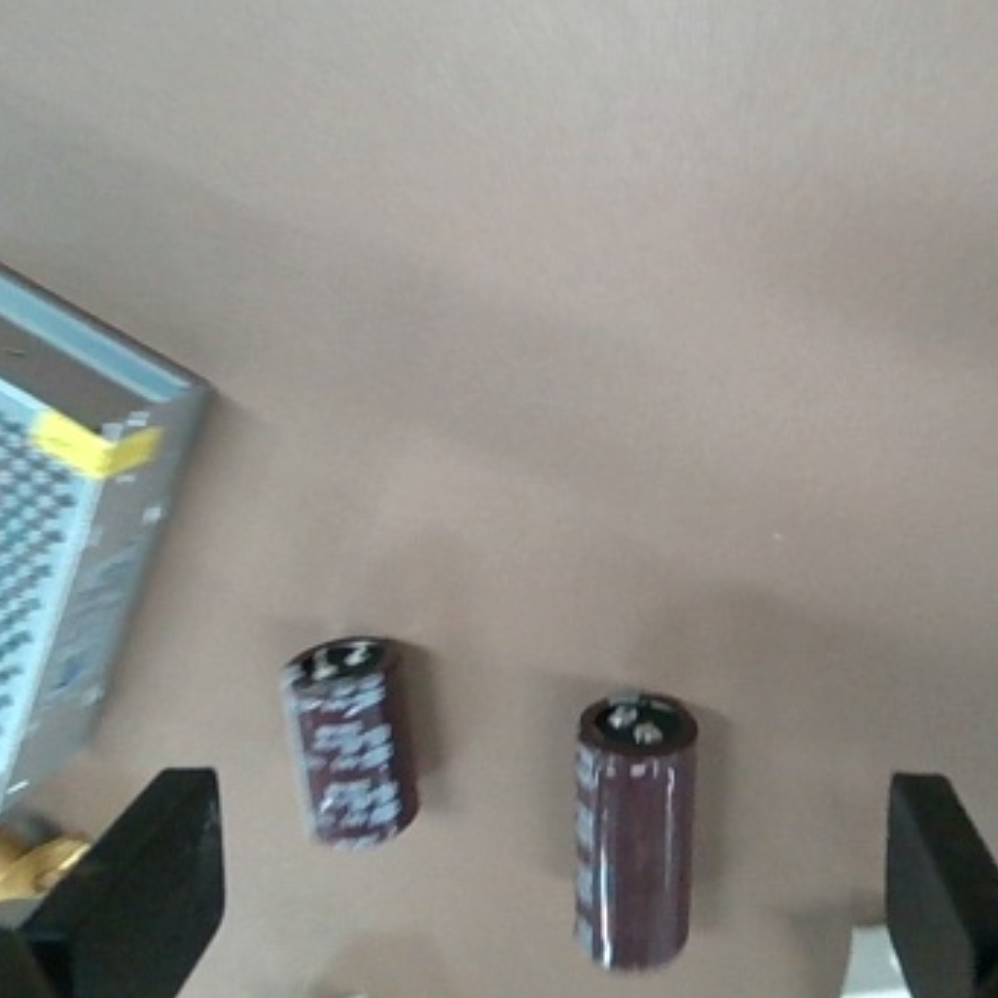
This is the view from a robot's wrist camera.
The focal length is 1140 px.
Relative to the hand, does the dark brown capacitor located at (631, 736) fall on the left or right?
right

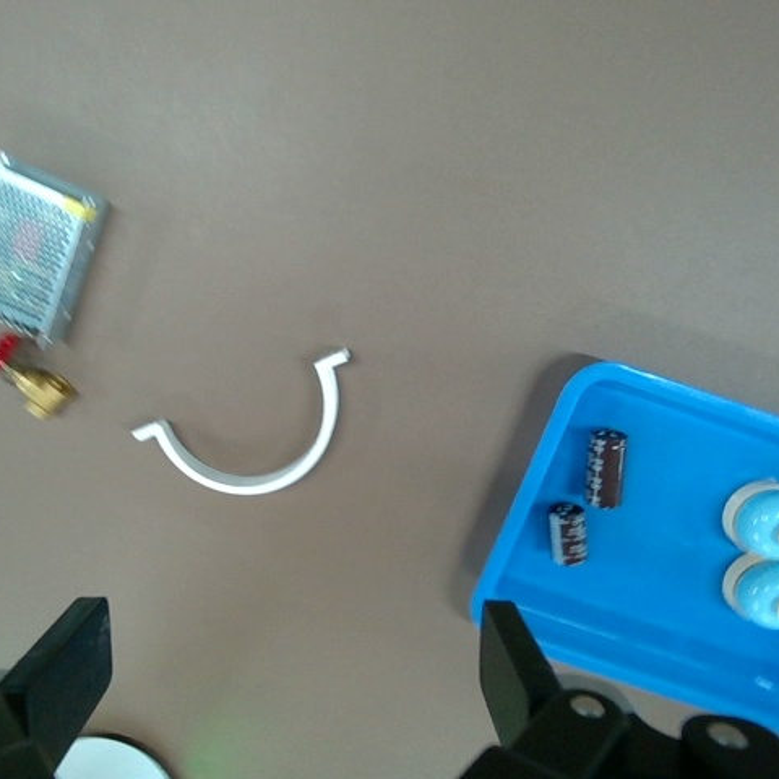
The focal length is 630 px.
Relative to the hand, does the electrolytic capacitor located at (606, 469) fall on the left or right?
right

